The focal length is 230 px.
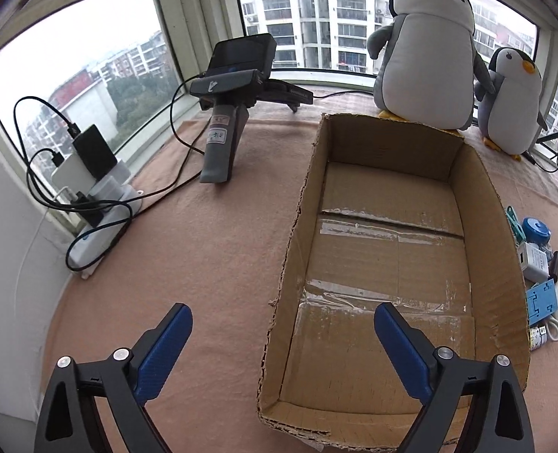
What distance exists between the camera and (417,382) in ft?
0.187

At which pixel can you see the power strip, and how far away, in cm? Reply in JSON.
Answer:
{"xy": [99, 221], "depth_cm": 21.5}

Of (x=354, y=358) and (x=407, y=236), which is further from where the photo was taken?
(x=407, y=236)

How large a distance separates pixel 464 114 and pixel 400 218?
0.254m

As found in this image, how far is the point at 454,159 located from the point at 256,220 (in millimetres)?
230

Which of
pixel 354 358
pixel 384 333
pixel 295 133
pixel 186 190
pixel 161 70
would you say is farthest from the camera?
pixel 161 70

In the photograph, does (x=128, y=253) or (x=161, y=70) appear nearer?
(x=128, y=253)

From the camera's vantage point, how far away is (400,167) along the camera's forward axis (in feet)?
0.758

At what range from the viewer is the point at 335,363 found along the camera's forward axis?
13.7cm

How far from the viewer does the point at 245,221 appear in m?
0.225

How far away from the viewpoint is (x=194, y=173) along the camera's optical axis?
28.4cm

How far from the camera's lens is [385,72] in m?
0.272

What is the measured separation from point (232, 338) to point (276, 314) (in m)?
0.078

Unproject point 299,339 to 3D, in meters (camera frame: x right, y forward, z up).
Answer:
(0.014, 0.150, -0.079)

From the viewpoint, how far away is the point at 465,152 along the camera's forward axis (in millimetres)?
179

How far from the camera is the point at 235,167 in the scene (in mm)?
277

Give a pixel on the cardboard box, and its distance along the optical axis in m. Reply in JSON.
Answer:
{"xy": [292, 244], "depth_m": 0.130}

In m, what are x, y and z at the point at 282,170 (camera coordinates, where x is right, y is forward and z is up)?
(0.004, 0.263, 0.065)

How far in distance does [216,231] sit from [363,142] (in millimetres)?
177
